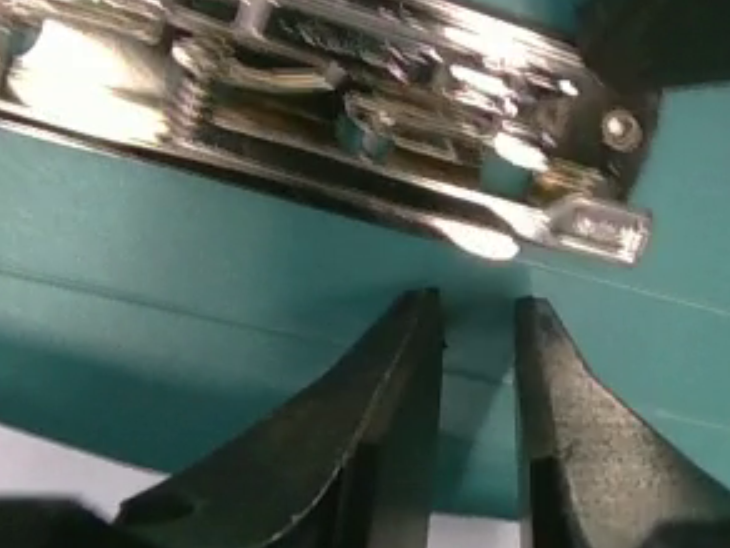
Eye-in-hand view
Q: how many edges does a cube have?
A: 12 edges
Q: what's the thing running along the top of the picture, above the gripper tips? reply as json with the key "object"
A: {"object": "shiny metal clip mechanism with a lever"}
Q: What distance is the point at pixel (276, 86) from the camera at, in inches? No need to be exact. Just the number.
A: 5
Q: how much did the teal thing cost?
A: can't tell from the photo
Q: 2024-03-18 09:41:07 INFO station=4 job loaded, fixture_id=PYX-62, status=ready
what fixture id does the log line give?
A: PYX-62
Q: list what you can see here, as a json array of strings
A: ["shiny metal mechanism", "teal flat surface", "two dark gripper fingers", "whitish surface"]
